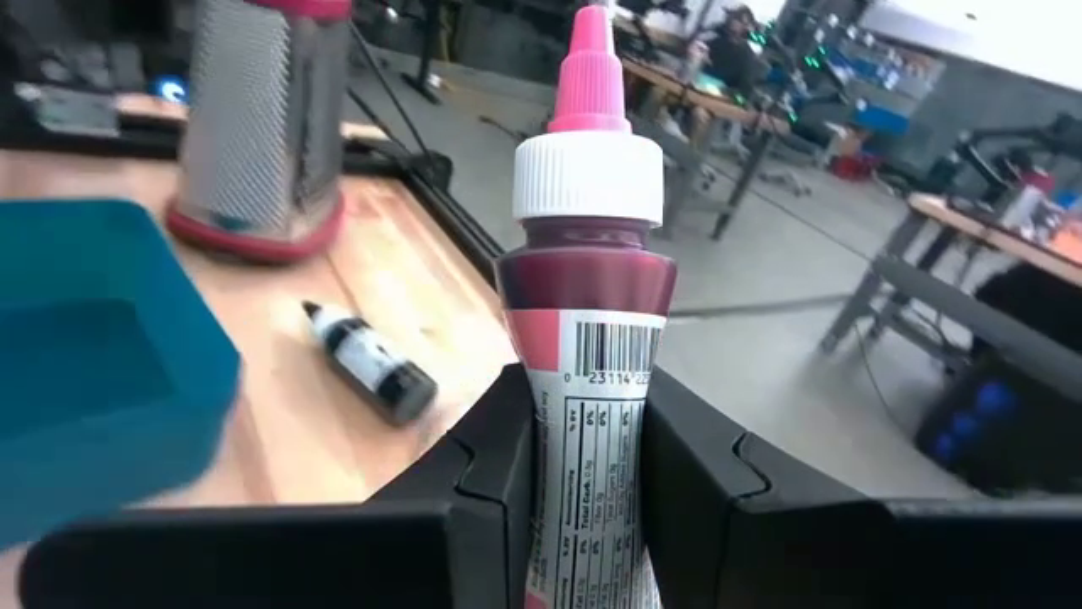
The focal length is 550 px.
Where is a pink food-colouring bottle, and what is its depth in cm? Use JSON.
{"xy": [584, 281], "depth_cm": 8.4}
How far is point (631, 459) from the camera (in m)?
0.086
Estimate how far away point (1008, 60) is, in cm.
450.5
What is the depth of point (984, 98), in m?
4.675
